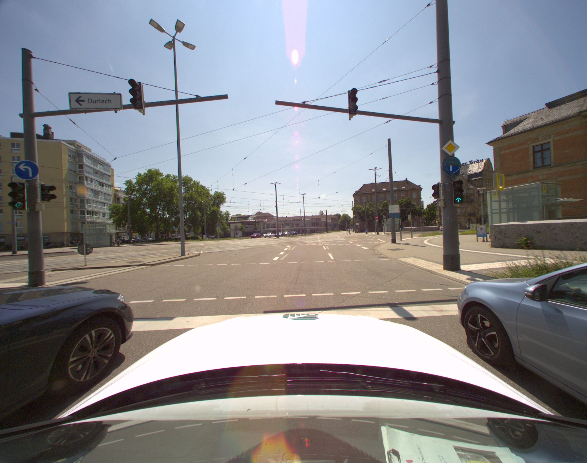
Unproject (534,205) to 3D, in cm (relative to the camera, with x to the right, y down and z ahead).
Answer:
(1812, -184, 1680)

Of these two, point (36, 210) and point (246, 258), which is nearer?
point (246, 258)

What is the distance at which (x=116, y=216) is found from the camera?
5240 cm

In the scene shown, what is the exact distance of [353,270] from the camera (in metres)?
8.39

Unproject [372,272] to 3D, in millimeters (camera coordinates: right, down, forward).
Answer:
(2736, 1515, 7989)

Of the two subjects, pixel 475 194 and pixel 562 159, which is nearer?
pixel 562 159

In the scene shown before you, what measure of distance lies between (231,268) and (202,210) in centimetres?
6290

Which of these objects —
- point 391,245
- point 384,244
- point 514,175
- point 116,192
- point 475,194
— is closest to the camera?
point 391,245

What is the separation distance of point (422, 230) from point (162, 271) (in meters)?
33.9

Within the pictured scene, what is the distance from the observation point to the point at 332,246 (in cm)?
2051

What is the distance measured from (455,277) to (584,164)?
86.7 feet

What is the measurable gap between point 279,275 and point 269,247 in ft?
43.8

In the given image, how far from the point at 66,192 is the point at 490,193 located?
243 ft

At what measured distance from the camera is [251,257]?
14126 mm

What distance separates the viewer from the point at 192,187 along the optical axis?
6665cm

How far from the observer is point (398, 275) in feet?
24.1

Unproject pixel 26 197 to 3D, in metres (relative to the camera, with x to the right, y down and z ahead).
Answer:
(-56.36, -6.62, 45.69)

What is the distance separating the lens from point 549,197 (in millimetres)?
16705

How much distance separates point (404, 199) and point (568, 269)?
81.9 meters

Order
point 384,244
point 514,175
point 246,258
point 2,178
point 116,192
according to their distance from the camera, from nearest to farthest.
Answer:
point 246,258 → point 384,244 → point 514,175 → point 2,178 → point 116,192

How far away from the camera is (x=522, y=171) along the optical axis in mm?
23928

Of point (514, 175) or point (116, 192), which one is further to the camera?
point (116, 192)

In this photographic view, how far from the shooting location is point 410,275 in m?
7.31
